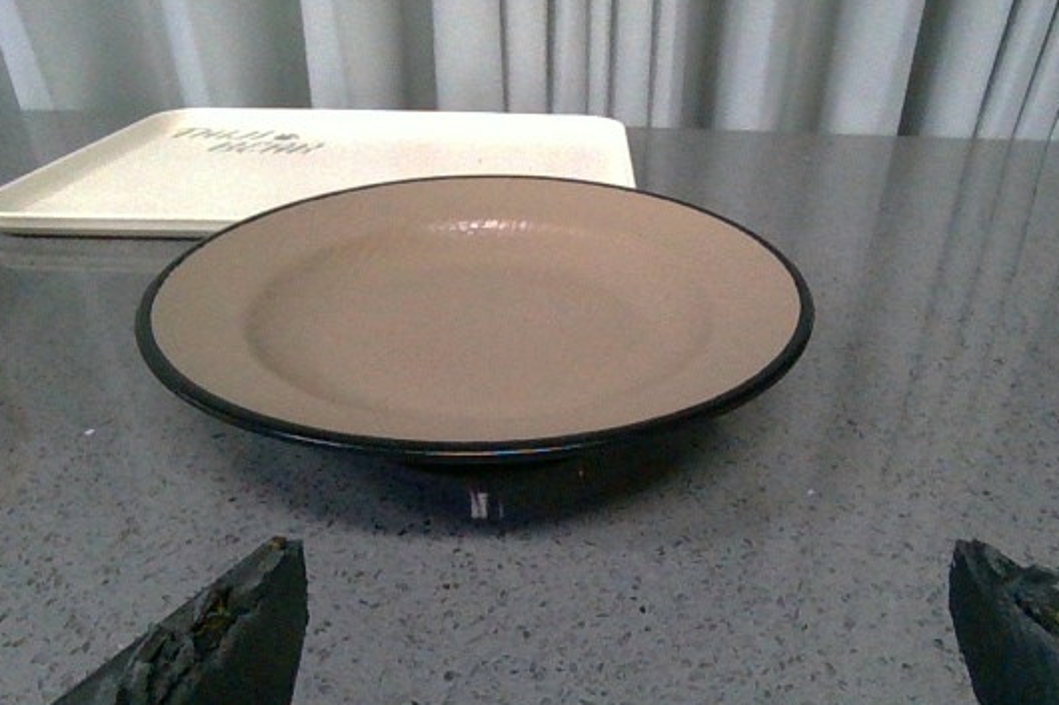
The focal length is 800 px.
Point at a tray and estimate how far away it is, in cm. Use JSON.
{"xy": [188, 170], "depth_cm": 54.9}
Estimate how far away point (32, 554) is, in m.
0.226
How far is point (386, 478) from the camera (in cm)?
25.5
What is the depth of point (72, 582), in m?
0.217
